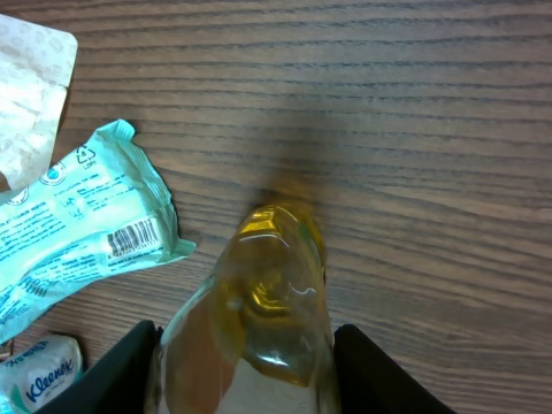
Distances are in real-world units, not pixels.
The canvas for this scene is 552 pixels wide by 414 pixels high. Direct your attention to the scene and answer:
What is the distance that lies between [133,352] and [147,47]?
16.3 centimetres

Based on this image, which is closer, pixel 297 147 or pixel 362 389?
pixel 362 389

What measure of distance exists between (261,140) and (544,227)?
146 mm

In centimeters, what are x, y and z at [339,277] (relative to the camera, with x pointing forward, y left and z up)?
(20.1, -3.4, -3.8)

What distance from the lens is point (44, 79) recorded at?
0.612 feet

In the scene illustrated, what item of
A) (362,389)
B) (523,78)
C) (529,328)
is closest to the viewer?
(362,389)

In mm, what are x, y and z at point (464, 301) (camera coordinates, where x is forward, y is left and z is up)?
(198, -98, -49)

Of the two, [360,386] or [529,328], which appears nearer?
[360,386]

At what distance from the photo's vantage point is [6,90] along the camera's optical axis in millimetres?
181

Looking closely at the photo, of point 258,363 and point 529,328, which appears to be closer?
point 258,363

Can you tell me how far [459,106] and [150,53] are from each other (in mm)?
156

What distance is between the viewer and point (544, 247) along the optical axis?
0.191 metres

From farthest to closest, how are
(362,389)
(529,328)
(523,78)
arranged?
(529,328) → (523,78) → (362,389)

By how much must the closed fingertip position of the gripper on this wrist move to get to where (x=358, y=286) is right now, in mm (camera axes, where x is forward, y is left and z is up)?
(106, -48, -8)

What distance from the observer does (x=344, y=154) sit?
0.190 m

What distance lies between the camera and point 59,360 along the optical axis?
0.198 meters

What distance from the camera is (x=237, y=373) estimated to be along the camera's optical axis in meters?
0.078

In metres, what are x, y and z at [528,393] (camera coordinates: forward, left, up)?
(0.205, -0.134, -0.100)

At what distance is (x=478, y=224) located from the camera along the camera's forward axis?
19.1 centimetres

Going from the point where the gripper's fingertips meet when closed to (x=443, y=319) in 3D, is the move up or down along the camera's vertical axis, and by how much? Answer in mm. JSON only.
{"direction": "down", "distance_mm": 25}

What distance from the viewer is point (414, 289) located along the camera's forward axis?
19.9cm

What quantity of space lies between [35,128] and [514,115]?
24.1cm

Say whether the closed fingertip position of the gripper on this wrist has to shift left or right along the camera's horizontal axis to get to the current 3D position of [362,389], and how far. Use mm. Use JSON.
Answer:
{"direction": "right", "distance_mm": 22}

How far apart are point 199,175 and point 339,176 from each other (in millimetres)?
73

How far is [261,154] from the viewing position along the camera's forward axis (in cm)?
19.2

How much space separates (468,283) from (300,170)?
104mm

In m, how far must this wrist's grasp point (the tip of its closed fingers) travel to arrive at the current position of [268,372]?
0.015
